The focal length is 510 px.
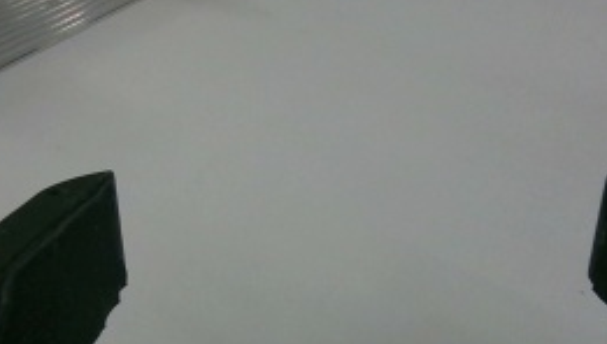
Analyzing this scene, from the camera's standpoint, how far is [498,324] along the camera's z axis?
0.17m

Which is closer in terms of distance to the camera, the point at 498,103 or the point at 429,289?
the point at 429,289

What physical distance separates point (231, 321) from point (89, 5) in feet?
0.90

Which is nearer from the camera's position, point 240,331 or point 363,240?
point 240,331

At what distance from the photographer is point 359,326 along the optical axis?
0.18 metres

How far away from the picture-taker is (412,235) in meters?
0.20

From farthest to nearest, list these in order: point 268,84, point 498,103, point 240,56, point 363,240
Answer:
1. point 240,56
2. point 268,84
3. point 498,103
4. point 363,240

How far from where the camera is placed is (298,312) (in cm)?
18.3

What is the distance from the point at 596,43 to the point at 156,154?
0.847 feet

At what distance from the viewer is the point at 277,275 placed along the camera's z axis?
19.4cm

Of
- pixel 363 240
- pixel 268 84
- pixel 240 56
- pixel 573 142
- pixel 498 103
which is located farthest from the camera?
pixel 240 56

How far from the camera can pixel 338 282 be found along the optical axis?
191 mm

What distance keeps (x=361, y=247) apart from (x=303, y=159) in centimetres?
5.7

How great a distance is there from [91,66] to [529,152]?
24.9 centimetres

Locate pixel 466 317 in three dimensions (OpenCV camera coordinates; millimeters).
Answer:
(57, 51, 178)

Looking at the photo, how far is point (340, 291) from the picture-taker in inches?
7.40

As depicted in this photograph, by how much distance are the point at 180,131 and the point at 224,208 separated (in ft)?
0.20

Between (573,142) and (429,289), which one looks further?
(573,142)

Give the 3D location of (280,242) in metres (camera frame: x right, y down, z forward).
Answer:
(-0.009, 0.029, 0.205)

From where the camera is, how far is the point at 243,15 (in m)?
0.34

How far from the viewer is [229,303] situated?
18.7cm

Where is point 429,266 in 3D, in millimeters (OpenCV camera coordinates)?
(48, 36, 193)

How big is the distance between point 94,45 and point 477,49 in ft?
0.78
